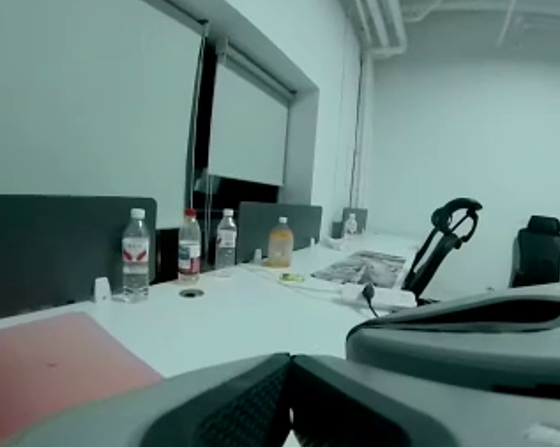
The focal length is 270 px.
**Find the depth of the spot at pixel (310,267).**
43.3 in

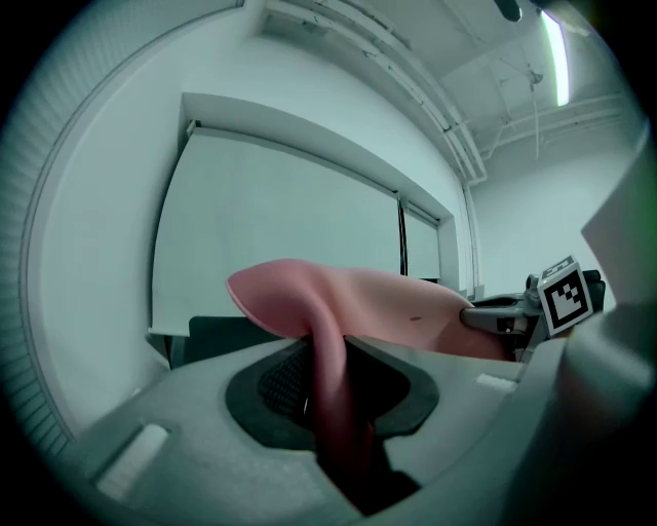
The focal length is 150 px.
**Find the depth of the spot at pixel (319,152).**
27.8 in

